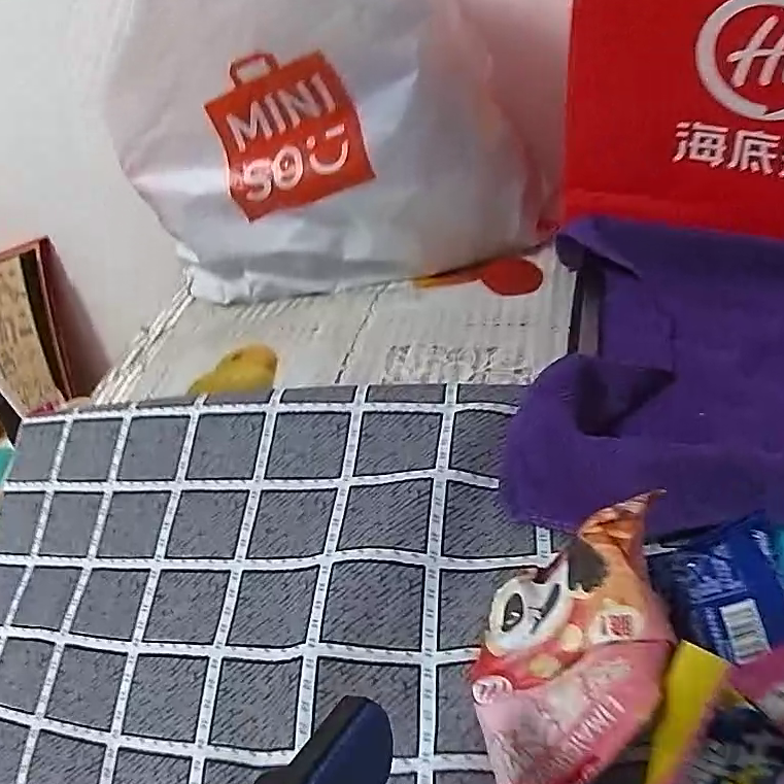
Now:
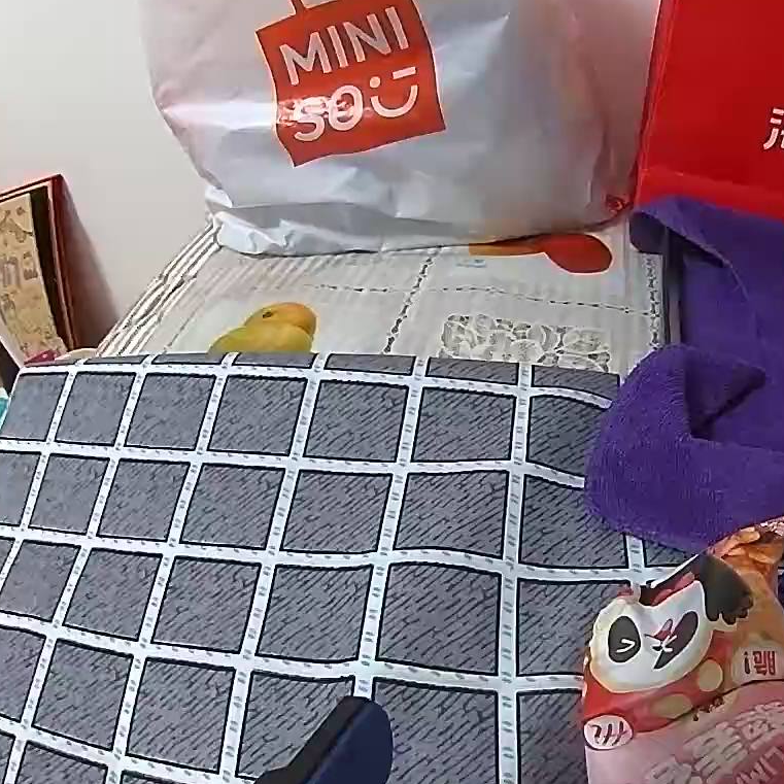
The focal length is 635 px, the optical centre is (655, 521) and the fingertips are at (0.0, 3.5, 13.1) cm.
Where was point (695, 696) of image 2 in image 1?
[560, 656]
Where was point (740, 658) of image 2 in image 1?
[597, 622]
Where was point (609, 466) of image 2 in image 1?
[516, 467]
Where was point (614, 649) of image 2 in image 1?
[505, 621]
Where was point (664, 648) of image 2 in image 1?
[539, 617]
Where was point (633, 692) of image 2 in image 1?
[509, 655]
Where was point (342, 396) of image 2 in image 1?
[295, 424]
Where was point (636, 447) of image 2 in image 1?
[534, 448]
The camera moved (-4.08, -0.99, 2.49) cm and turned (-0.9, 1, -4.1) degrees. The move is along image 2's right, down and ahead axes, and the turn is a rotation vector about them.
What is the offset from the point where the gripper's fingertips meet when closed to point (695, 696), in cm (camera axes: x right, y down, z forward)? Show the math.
In image 1: (560, 656)
Lens distortion: small
Without the rotation = (560, 656) rotated by (0.9, -1, 4.1) degrees = (540, 638)
Parallax in x = 540 - 695 = -155 px
Pixels from centre = 540 - 655 = -115 px
Depth = (focal length × move right - pixels from centre × move ahead) / parallax = (635 × (-4.08) - (-115) × 2.49) / (-155) = (-2590.8 - (-286.35)) / (-155) = -2304.45 / (-155) = 14.9 cm
Right of the camera = (x - centre x) × depth / focal length = (695 - 655) × 14.9 / 635 = 0.9 cm
Down from the camera = (y - centre y) × depth / focal length = (696 - 521) × 14.9 / 635 = 4.1 cm
From the fingertips = (right, down, depth) - fingertips = (0.9, 4.1, 14.9) - (0.0, 3.5, 13.1) = (0.9, 0.6, 1.8) cm
Between the fingers? maybe
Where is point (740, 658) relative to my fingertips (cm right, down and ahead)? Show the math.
In image 1: (597, 622)
Lens distortion: small
Without the rotation = (597, 622) rotated by (0.9, -1, 4.1) degrees = (579, 607)
Parallax in x = 579 - 740 = -161 px
Pixels from centre = 579 - 655 = -76 px
Depth = (focal length × move right - pixels from centre × move ahead) / parallax = (635 × (-4.08) - (-76) × 2.49) / (-161) = (-2590.8 - (-189.24)) / (-161) = -2401.56 / (-161) = 14.9 cm
Right of the camera = (x - centre x) × depth / focal length = (740 - 655) × 14.9 / 635 = 2.0 cm
Down from the camera = (y - centre y) × depth / focal length = (658 - 521) × 14.9 / 635 = 3.2 cm
From the fingertips = (right, down, depth) - fingertips = (2.0, 3.2, 14.9) - (0.0, 3.5, 13.1) = (2.0, -0.3, 1.8) cm
Between the fingers? no
